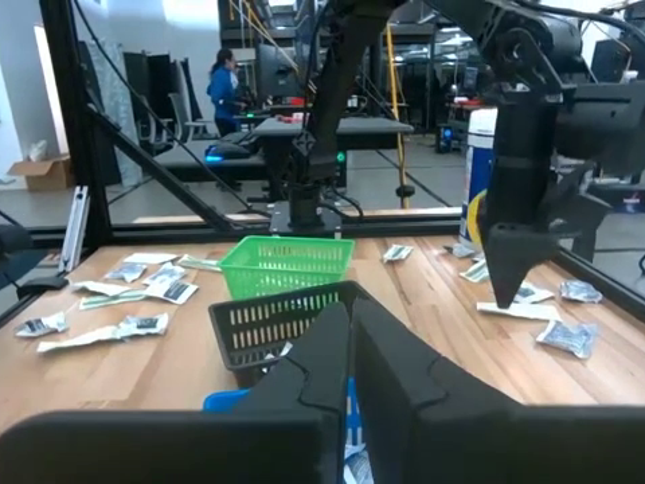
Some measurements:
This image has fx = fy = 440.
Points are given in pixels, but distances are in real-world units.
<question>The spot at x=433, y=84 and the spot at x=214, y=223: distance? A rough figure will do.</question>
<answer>About 3.60 m.</answer>
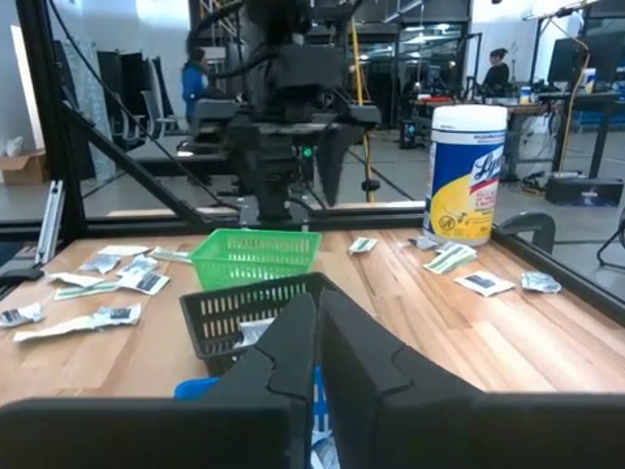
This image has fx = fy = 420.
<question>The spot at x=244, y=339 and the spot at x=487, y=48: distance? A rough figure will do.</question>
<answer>About 4.36 m.</answer>
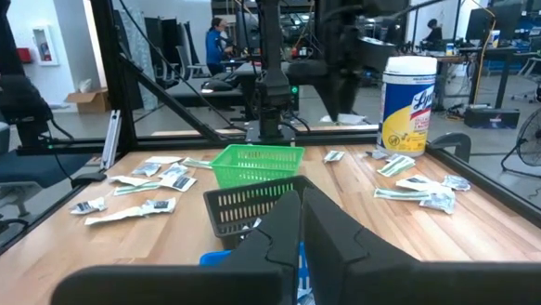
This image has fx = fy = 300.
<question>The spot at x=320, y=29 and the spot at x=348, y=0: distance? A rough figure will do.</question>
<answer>About 0.06 m.</answer>
